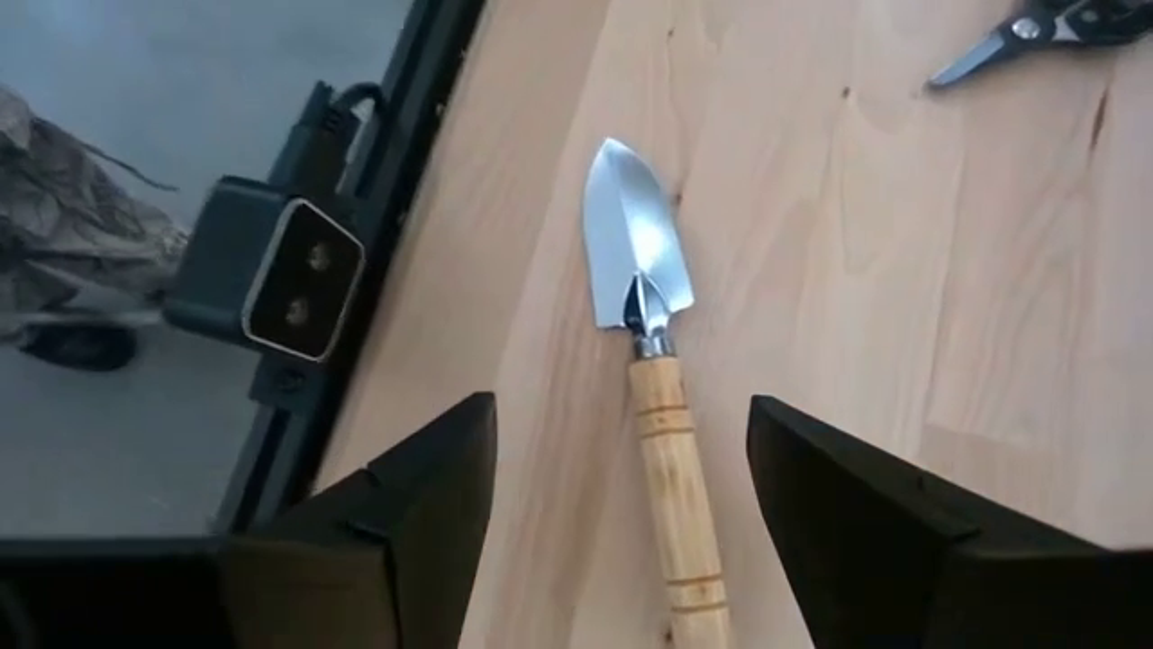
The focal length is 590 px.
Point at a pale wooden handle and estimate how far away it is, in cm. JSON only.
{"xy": [681, 514], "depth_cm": 17.0}
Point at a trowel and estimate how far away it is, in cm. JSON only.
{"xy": [638, 273], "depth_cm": 19.4}
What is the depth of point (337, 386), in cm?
20.3
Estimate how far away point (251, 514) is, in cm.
19.5
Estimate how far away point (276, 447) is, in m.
0.198
